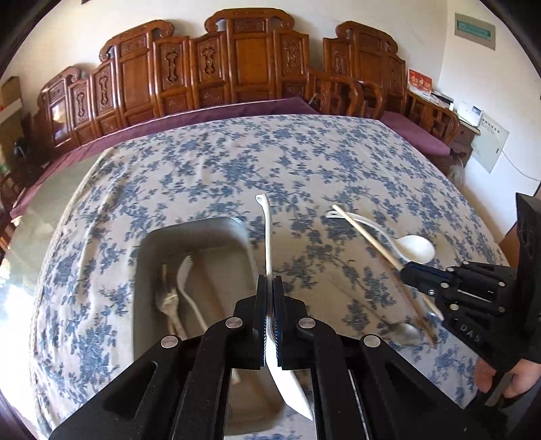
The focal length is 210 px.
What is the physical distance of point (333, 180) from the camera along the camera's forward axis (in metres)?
0.361

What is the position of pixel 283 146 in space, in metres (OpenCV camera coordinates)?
(0.030, -0.188, 0.440)

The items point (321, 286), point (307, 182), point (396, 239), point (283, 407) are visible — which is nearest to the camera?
point (283, 407)

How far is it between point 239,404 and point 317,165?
0.404 metres

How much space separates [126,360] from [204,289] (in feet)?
0.439

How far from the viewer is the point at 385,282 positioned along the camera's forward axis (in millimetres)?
231

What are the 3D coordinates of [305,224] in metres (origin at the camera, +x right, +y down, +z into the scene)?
(0.050, -0.008, 0.291)

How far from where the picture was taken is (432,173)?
0.420 m

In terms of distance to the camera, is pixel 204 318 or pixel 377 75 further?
pixel 377 75

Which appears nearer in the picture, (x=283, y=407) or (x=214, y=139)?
(x=283, y=407)

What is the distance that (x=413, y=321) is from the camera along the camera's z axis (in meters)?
0.194

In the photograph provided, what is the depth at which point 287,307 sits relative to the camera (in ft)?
0.304

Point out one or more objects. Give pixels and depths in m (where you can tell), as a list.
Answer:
- white spoon [269, 237]
- metal spoon [402, 330]: 0.188 m
- grey tray [149, 244]: 0.206 m
- tabletop [237, 162]: 0.392 m

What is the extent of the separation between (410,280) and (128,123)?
1466 mm

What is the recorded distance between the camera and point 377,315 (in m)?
0.204

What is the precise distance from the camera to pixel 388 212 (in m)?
0.313

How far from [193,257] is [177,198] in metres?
0.127

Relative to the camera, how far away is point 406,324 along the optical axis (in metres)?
0.192
